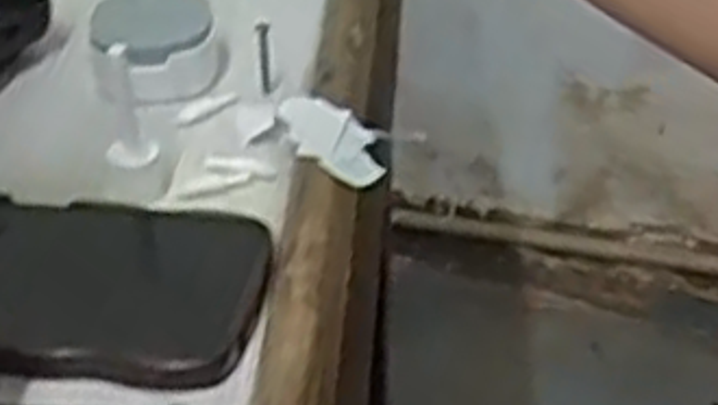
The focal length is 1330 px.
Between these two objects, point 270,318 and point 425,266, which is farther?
point 425,266

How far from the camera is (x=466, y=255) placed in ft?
5.322

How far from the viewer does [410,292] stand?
1660 millimetres

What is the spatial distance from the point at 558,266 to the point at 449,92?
252 mm

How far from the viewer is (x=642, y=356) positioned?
1532 millimetres

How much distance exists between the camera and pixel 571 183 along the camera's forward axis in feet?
4.933

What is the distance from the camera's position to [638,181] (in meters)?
1.466

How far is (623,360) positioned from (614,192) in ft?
0.638

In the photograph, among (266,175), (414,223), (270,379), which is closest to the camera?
(270,379)

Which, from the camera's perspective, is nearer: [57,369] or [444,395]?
[57,369]

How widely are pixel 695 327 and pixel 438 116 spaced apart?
0.388 m

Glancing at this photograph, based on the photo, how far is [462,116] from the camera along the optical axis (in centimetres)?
152.3

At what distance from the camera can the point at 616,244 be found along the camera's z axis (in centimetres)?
153.1

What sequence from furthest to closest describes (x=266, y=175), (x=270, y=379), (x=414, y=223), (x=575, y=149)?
(x=414, y=223) > (x=575, y=149) > (x=266, y=175) > (x=270, y=379)

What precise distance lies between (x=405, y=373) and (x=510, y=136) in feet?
1.110

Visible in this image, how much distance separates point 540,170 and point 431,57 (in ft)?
0.602

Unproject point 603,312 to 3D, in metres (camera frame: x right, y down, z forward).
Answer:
(0.291, 0.130, 1.577)

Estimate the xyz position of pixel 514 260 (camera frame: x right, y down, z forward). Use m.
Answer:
(0.187, 0.069, 1.598)

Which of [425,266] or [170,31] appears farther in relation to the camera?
[425,266]

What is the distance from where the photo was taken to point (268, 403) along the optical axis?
0.411 metres

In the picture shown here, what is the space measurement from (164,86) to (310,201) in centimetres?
10.3

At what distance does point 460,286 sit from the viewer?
166.8 cm

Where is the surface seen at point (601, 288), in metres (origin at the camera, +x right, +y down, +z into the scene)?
(0.287, 0.102, 1.572)
